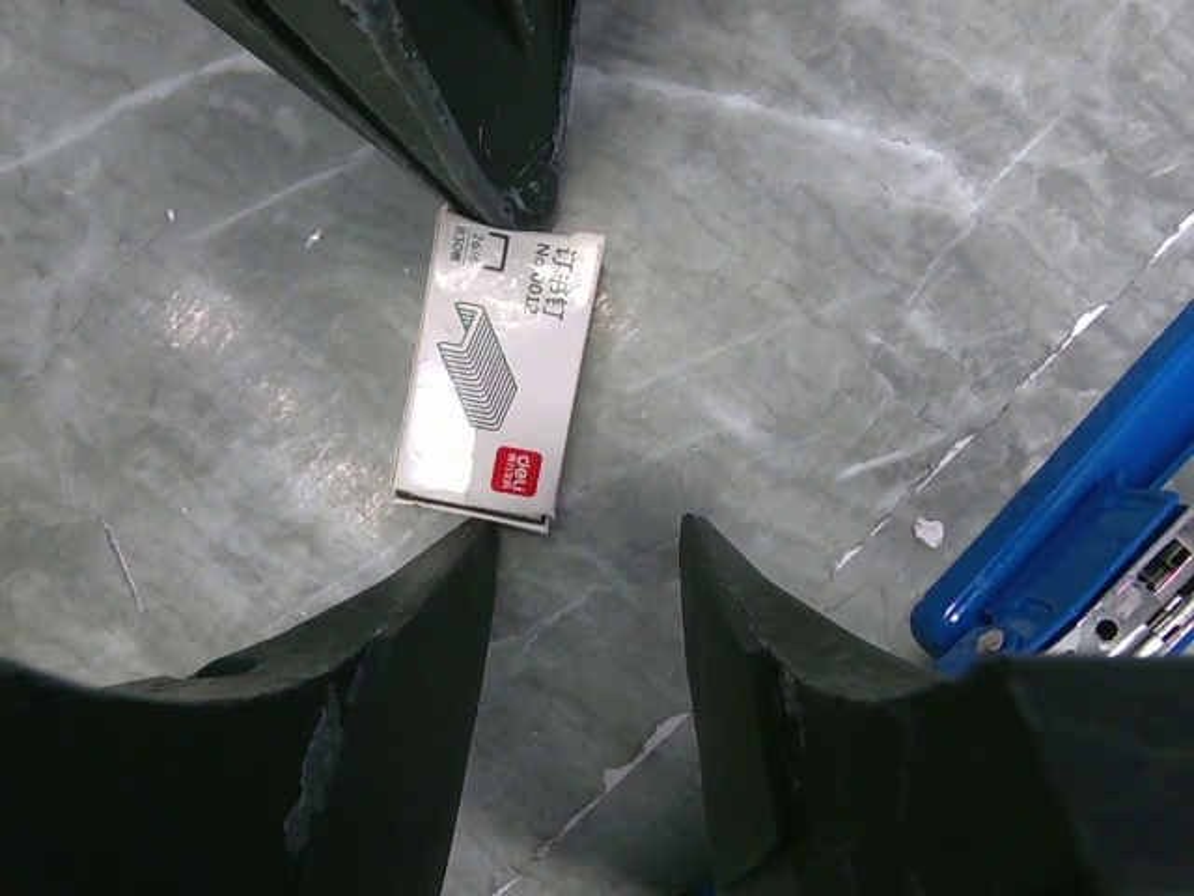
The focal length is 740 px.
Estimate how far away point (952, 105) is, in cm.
15.4
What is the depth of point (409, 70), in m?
0.092
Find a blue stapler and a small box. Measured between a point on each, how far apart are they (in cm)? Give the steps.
Blue stapler: at (1101, 560), depth: about 13.0 cm
Small box: at (495, 364), depth: about 14.4 cm
Gap in the image plane: about 11.6 cm
Depth gap = 14.4 - 13.0 = 1.4 cm
Straight-line distance = sqrt(gap in the image plane^2 + depth gap^2) = sqrt(11.6^2 + 1.4^2) = 11.7 cm
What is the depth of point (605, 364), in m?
0.153
